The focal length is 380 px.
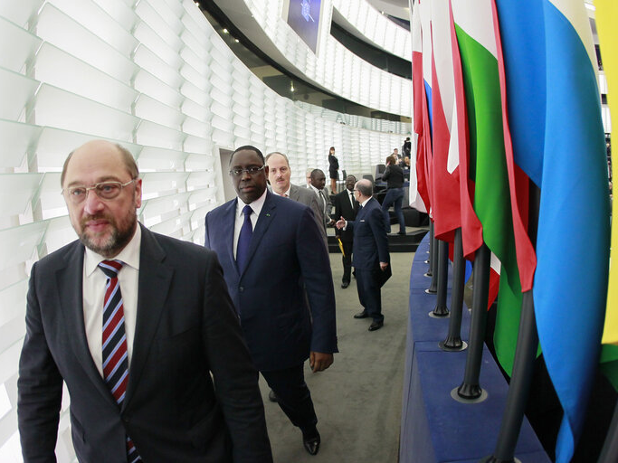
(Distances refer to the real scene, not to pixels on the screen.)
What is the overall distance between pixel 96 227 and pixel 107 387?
0.55 m

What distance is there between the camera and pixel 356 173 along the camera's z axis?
19.4 m

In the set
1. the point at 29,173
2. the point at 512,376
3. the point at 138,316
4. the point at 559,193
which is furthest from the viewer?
the point at 29,173

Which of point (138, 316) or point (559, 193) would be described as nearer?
point (559, 193)

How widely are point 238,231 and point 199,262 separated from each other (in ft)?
3.92

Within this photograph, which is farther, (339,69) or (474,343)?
(339,69)

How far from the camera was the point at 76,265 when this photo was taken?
140 centimetres

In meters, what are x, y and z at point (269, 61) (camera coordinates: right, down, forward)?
(-1.11, -4.75, 10.52)

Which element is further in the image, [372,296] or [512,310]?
[372,296]

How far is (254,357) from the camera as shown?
2.47 meters

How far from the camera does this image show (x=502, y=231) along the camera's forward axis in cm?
126

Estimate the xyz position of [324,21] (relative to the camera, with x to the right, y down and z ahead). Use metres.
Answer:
(0.54, -7.40, 13.26)

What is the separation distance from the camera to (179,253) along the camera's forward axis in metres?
1.44

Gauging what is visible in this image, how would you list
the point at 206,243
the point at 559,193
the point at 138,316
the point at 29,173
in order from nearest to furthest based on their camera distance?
the point at 559,193 < the point at 138,316 < the point at 29,173 < the point at 206,243

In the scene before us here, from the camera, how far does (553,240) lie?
91cm

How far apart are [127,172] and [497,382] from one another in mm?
1788

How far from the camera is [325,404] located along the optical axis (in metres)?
3.54

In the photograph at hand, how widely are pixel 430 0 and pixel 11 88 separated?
1.93 m

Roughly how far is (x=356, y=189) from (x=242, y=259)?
3.40m

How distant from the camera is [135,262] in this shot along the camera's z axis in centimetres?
140

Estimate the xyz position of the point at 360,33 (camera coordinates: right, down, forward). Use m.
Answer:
(2.96, -11.35, 21.60)

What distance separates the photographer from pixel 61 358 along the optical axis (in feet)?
4.38

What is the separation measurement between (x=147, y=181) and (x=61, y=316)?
5.27 feet
